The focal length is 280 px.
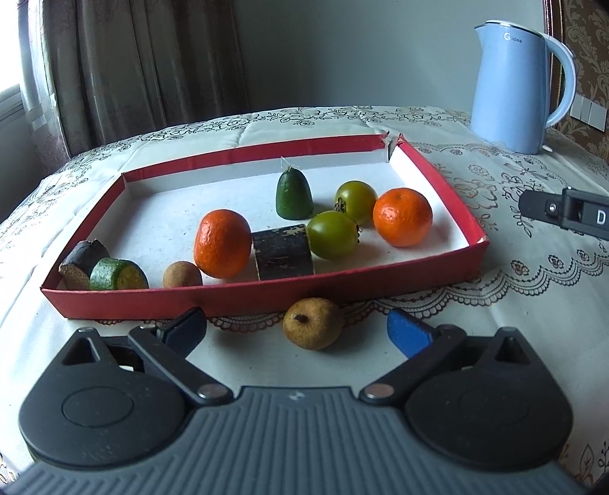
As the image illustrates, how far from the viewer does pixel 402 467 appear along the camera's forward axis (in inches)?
1.42

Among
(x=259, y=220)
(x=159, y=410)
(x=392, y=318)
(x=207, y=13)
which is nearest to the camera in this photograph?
(x=159, y=410)

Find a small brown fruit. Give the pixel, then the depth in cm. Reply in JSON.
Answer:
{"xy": [182, 275], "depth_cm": 15.8}

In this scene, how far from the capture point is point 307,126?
440mm

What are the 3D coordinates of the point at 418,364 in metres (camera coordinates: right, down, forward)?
(0.035, 0.035, 0.070)

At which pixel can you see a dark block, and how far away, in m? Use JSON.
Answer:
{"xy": [284, 253], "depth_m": 0.161}

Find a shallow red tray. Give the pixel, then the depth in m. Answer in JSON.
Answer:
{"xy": [343, 278], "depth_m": 0.141}

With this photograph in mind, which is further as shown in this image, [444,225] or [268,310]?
[444,225]

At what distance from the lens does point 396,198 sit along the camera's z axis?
185mm

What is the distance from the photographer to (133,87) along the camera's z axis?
2.135 feet

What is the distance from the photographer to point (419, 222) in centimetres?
17.7

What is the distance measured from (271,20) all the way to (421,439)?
4.194 ft

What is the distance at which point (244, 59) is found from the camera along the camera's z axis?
1052 millimetres

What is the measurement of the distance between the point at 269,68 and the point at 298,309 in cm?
119.3

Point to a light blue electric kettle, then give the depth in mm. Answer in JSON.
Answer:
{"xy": [512, 88], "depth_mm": 309}

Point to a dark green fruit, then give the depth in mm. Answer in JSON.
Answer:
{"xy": [294, 195], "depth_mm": 222}

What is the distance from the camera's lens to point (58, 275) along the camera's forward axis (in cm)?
16.1

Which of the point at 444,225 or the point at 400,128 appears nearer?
the point at 444,225

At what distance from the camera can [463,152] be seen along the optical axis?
337 millimetres

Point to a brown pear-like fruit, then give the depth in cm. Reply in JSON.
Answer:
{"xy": [313, 323], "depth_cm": 13.0}

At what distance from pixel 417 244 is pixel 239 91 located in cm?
121.0

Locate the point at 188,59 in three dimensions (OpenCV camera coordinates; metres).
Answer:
(-0.407, -0.682, 0.853)

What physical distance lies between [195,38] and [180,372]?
1199 mm
